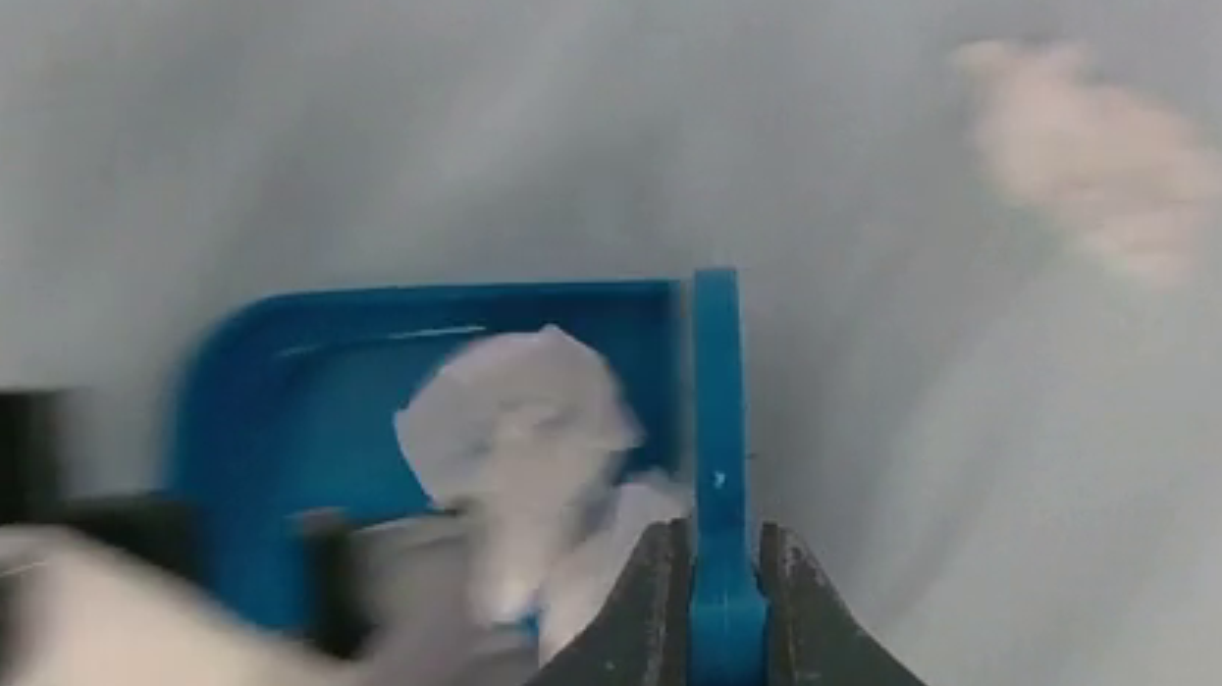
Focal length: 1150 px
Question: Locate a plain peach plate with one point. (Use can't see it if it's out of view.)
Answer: can't see it

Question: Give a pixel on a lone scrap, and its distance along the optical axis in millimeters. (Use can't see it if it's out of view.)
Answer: 1096,154, 260 millimeters

